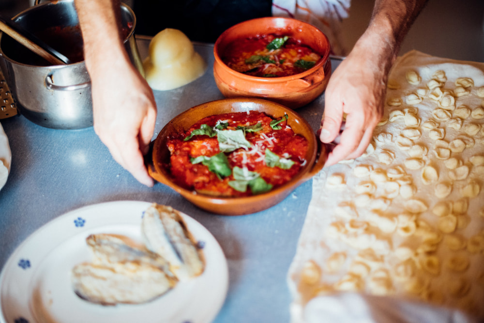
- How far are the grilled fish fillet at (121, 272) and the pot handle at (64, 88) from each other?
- Around 31.0 centimetres.
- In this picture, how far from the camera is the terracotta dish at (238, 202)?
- The terracotta dish at (238, 202) sits about 62.0 centimetres away.
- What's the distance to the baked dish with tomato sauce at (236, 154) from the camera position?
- 68.6 centimetres from the camera.
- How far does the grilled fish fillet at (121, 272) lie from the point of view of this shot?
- 58.1 centimetres, roughly.
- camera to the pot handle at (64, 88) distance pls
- It's about 73.6 centimetres away.
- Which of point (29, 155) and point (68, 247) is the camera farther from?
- Probably point (29, 155).
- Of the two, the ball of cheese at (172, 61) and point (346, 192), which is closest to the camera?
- Point (346, 192) is closer.
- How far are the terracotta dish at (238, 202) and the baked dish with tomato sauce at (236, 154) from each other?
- roughly 9.0 centimetres
